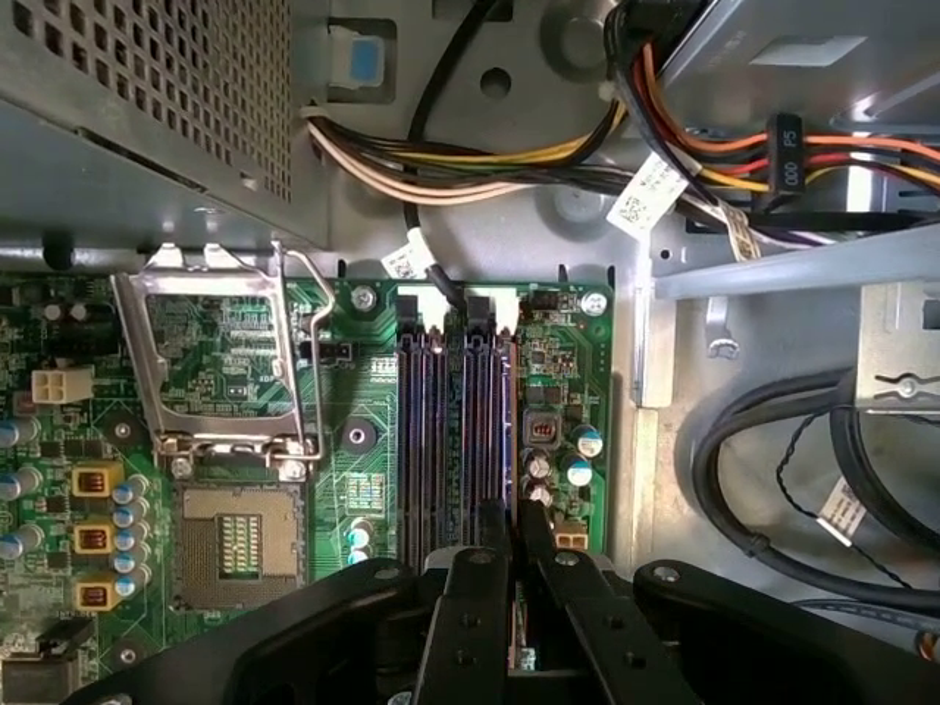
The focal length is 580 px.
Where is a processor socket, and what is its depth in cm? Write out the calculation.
Location: (235, 551)
Edges: (174, 546), (303, 546)
Span in pixels = 303 - 174 = 129 px
True span ≈ 4.2 cm
Distance from the camera = focal length * true span / span in pixels = 580 * 4.2 / 129 = 18.9 cm
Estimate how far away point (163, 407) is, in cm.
17.5
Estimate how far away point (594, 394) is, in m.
0.186
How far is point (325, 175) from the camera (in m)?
0.184
